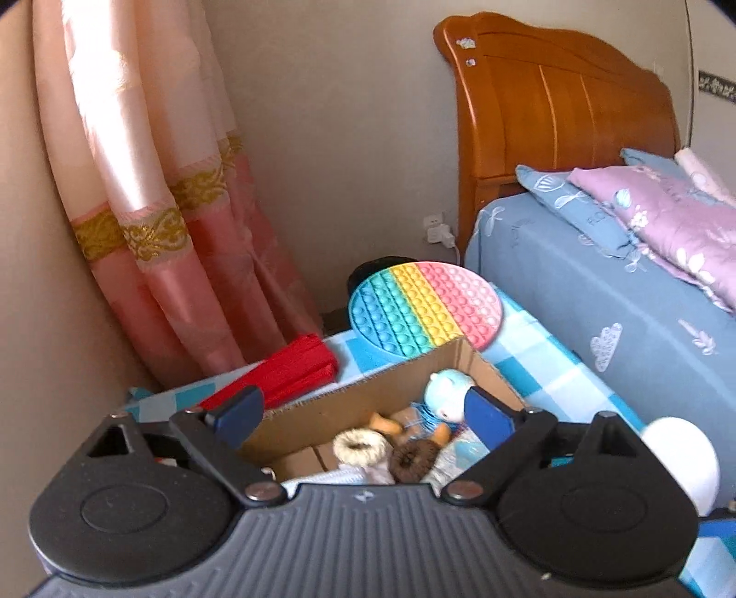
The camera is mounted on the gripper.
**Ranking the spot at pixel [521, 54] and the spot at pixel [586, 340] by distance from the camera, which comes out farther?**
the spot at pixel [521, 54]

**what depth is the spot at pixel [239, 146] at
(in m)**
about 0.741 meters

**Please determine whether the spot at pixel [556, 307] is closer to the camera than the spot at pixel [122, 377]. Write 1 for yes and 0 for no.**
0

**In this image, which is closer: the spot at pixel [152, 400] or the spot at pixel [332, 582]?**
the spot at pixel [332, 582]

